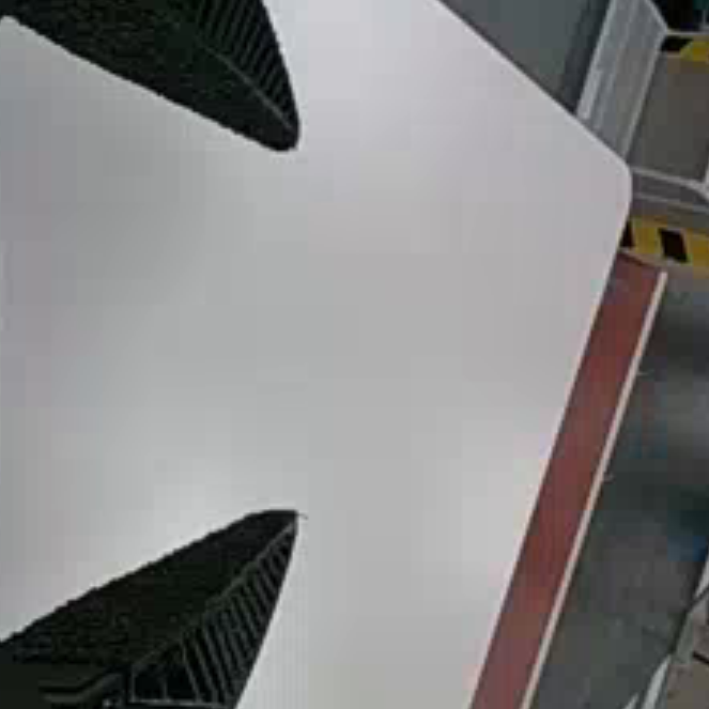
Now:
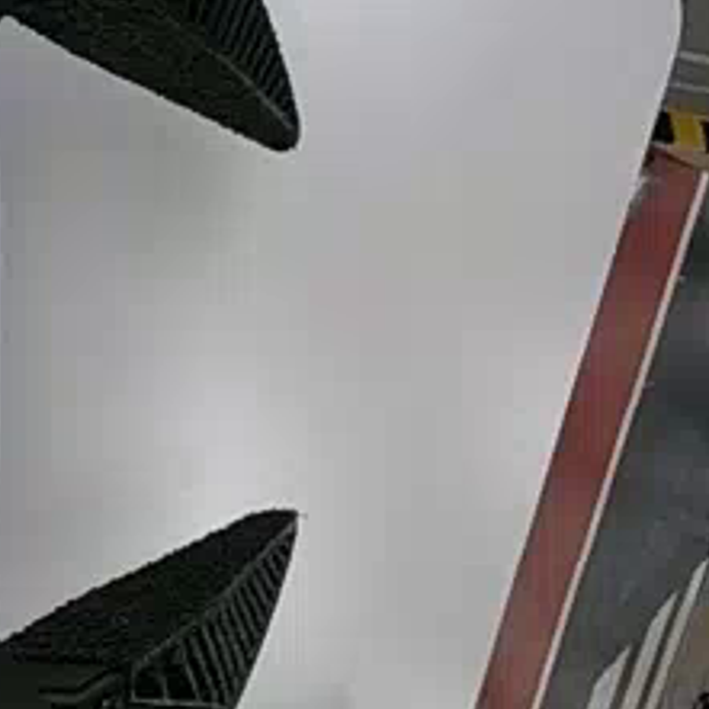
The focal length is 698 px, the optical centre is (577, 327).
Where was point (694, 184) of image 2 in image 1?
[653, 284]
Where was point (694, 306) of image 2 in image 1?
[655, 399]
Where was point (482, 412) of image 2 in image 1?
[455, 536]
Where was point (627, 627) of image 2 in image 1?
out of view
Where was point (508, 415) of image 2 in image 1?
[478, 537]
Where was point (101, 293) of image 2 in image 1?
[163, 466]
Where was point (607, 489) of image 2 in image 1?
[567, 585]
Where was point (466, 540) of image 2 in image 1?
[436, 655]
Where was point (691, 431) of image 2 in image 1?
[651, 524]
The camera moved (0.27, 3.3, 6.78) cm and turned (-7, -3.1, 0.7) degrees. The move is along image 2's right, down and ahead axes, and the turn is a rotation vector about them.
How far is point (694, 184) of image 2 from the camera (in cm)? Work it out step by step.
Match in image 1: (653, 284)
Lens distortion: small
Corrected for the turn = (653, 284) rotated by (7, 3.1, -0.7) degrees = (692, 195)
Parallax in y = 195 − 184 = 11 px
Pixels from centre = 195 − 327 = -132 px
Depth = (focal length × move down − pixels from centre × move ahead) / parallax = (698 × 3.3 − (-132) × 6.78) / 11 = (2303.4 − (-894.96)) / 11 = 3198.36 / 11 = 290.8 cm
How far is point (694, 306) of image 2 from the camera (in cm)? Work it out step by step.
Match in image 1: (655, 399)
Lens distortion: small
Corrected for the turn = (655, 399) rotated by (7, 3.1, -0.7) degrees = (693, 312)
Parallax in y = 312 − 306 = 6 px, too small to triangulate
Depth by eye ≈ 352.0 cm
